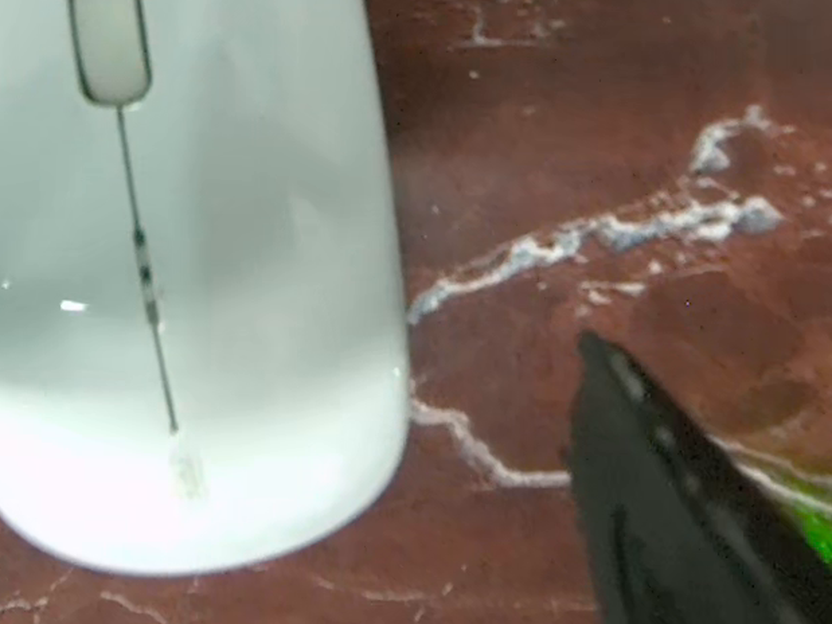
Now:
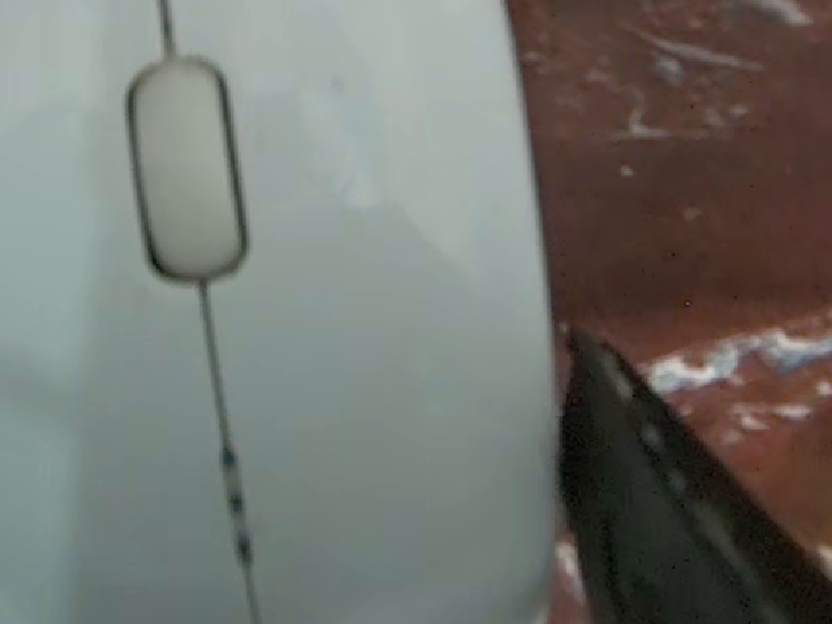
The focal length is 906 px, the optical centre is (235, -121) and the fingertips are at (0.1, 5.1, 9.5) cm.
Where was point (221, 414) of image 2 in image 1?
[133, 204]
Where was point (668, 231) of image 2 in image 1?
[512, 127]
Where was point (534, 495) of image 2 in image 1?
[375, 291]
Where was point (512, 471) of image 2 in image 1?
[359, 273]
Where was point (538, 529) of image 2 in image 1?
[379, 318]
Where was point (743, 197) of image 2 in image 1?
[569, 97]
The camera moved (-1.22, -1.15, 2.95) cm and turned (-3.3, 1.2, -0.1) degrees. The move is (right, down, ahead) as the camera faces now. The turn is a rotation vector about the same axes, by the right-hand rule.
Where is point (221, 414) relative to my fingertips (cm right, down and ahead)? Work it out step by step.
In image 1: (133, 204)
Lens distortion: small
With the camera's turn undone = (133, 204) rotated by (3.3, -1.2, 0.1) degrees = (115, 147)
Disparity in y = 147 - 414 = -267 px
Pixels from centre = 147 - (-121) = 268 px
Depth = (focal length · move down - pixels from centre · move ahead) / disparity = (906 · (-1.15) - 268 · 2.95) / (-267) = (-1041.9 - 790.6) / (-267) = -1832.5 / (-267) = 6.9 cm
Right of the camera ≈ -0.1 cm
Down from the camera ≈ 3.8 cm
From the fingertips = (right, down, depth) - fingertips = (-0.1, 3.8, 6.9) - (0.1, 5.1, 9.5) = (-0.2, -1.3, -2.6) cm
Would the fingertips close on that exact spot? no
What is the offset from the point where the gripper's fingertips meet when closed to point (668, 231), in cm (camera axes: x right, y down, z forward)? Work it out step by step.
In image 1: (512, 127)
Lens distortion: small
With the camera's turn undone = (512, 127) rotated by (3.3, -1.2, 0.1) degrees = (487, 71)
Disparity in x = 487 - 668 = -181 px
Pixels from centre = 487 - 235 = 252 px
Depth = (focal length · move right - pixels from centre · move ahead) / disparity = (906 · (-1.22) - 252 · 2.95) / (-181) = (-1105.32 - 743.4) / (-181) = -1848.72 / (-181) = 10.2 cm
Right of the camera ≈ 4.9 cm
Down from the camera ≈ 3.7 cm
From the fingertips = (right, down, depth) - fingertips = (4.9, 3.7, 10.2) - (0.1, 5.1, 9.5) = (4.8, -1.4, 0.7) cm
Would the fingertips close on that exact spot? maybe
